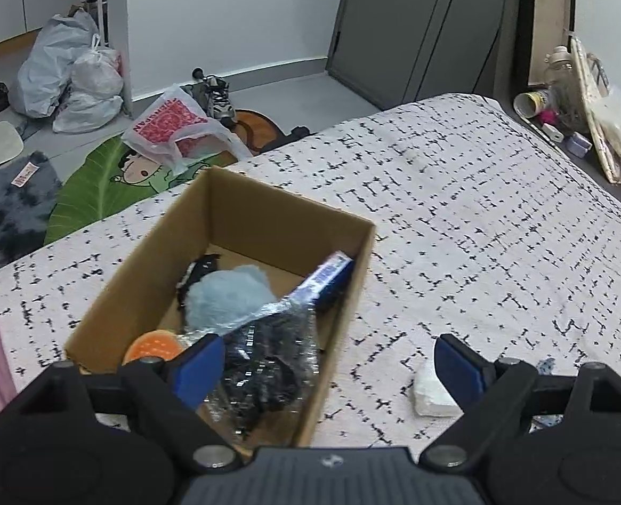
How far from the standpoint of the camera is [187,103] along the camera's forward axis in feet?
3.693

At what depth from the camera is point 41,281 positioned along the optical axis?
0.312m

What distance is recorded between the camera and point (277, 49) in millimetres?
1456

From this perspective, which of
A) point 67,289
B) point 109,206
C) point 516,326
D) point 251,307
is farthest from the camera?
point 109,206

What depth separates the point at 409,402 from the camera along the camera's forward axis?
0.308 metres

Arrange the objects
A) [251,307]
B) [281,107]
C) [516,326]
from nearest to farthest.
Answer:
[251,307] < [516,326] < [281,107]

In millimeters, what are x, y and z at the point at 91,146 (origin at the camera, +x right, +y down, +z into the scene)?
(-722, -341, 1125)

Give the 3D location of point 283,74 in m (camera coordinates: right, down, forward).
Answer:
(-0.119, -0.745, 1.550)

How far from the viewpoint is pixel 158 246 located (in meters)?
0.284

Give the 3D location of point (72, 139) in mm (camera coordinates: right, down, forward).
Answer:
(-806, -371, 1124)

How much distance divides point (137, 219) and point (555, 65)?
951mm

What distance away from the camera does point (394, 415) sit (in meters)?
0.299

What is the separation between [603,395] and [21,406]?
141 mm

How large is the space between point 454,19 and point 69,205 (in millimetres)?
1347

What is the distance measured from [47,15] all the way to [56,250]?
7.137 ft

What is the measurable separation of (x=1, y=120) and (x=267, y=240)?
4.926 ft

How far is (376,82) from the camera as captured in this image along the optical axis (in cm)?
152.1

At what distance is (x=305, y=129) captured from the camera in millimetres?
1191

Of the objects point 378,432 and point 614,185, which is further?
point 614,185

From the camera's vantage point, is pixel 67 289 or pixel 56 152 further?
pixel 56 152

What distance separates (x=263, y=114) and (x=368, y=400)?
1270mm

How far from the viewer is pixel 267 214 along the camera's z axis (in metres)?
0.335
